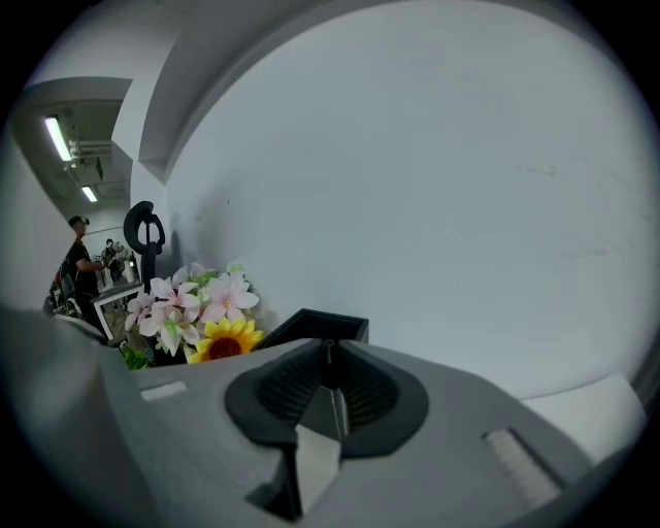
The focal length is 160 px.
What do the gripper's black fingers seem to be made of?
They look like they're made of ribbed black plastic or rubber.
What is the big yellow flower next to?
It is next to the pink flowers, just below them.
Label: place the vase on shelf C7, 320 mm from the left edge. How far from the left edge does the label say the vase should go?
320 mm
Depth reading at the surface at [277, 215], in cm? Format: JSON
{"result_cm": 19.4}
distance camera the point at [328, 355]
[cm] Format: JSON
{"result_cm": 10.3}
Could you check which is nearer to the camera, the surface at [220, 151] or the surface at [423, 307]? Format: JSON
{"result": "surface at [423, 307]"}
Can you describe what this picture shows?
A fisheye view past a black and grey gripper shows a bunch of flowers and a dark open box by a plain pale wall, with people in a room off to the left.
